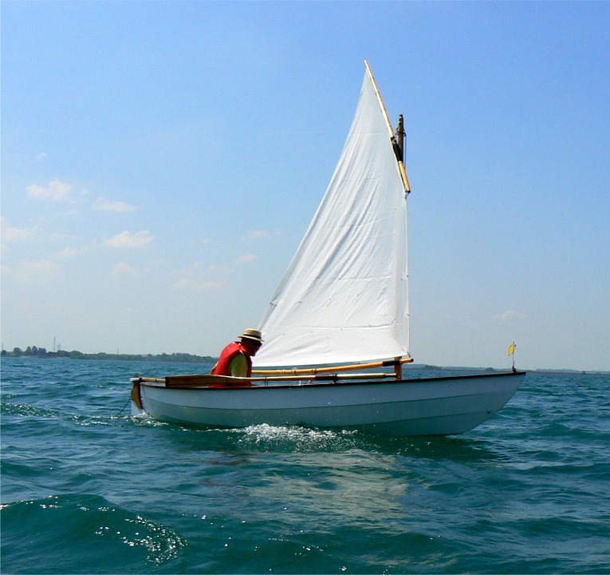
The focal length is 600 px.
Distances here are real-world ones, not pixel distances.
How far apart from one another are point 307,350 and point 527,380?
6443 cm

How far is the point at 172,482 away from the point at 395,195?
7.93 meters

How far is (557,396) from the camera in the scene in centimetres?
3228

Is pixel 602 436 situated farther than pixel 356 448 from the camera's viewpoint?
Yes

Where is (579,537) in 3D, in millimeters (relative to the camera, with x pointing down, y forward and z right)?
(2816, 6730, 3090)

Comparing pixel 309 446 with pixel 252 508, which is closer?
pixel 252 508

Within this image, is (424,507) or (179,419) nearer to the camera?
(424,507)

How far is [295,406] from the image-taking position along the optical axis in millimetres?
12516

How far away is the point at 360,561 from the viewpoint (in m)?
5.70

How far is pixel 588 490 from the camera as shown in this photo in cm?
897

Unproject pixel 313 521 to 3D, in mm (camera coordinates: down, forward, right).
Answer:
(2629, 6711, 99)

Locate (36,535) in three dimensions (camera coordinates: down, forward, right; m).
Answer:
(2.60, 6.29, -2.83)

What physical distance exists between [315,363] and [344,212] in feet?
11.7

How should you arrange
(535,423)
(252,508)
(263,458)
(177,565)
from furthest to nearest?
(535,423) → (263,458) → (252,508) → (177,565)

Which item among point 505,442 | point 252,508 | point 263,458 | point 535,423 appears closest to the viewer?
point 252,508

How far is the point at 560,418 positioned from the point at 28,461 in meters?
15.4

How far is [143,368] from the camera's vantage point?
74.4 m

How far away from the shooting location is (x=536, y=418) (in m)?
19.0

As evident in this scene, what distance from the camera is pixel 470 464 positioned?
408 inches

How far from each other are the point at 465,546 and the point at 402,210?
27.3 feet

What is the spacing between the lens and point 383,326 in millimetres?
12883

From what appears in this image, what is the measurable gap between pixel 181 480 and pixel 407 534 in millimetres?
3600

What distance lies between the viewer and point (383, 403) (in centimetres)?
1202
